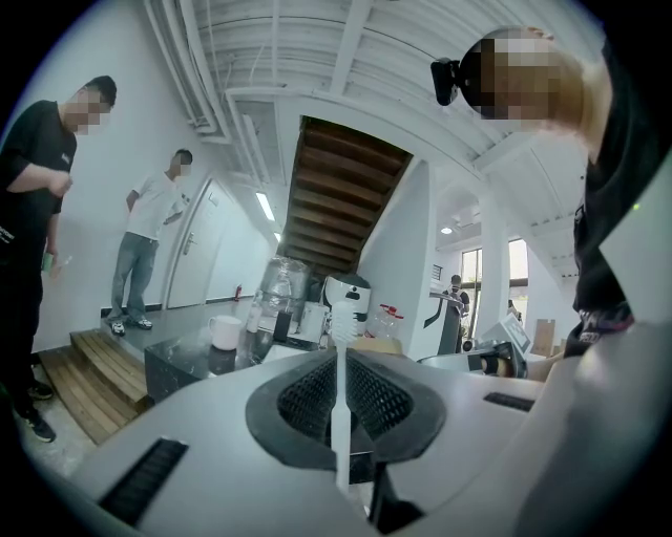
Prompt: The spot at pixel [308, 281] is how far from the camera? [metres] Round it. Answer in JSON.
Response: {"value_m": 1.8}

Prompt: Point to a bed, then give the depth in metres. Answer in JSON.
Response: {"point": null, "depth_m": null}

